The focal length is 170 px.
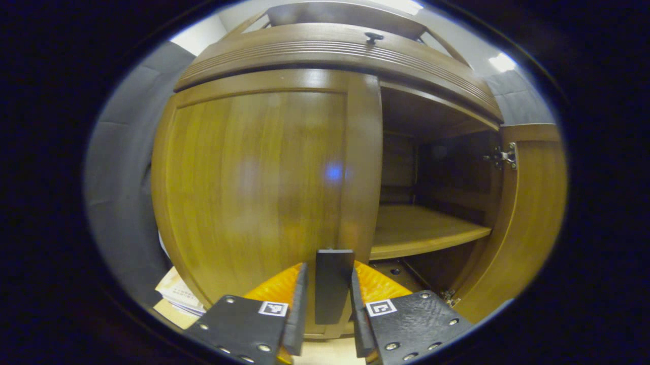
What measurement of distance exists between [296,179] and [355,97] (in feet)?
0.34

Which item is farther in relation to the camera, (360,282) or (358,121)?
(358,121)

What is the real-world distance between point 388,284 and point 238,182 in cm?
15.3

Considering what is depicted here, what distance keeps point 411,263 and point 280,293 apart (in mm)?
561

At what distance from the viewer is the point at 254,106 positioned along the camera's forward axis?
0.12 m

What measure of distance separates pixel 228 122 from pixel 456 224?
0.39 m

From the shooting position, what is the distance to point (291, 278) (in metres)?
0.10

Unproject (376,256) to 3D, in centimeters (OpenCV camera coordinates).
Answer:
(5.7, 8.8, 15.4)

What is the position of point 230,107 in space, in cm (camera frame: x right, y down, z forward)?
(-9.0, -8.6, 12.3)

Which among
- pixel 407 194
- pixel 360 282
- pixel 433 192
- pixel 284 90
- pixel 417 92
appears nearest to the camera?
pixel 360 282

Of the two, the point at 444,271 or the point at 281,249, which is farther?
the point at 444,271

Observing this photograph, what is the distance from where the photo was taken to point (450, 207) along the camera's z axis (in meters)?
0.32

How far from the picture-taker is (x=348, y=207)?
141 millimetres

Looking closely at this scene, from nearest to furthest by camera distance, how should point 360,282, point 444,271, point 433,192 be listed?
point 360,282, point 444,271, point 433,192

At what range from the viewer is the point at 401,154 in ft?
1.63

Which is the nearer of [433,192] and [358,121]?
[358,121]

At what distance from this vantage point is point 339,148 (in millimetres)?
135

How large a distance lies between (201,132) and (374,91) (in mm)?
180

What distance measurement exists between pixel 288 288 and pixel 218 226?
0.335 feet

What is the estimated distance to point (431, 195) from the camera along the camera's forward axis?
1.320 ft

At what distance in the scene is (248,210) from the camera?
135mm

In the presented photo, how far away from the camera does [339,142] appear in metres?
0.14

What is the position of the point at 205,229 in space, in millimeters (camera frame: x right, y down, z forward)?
(-126, 54, 134)
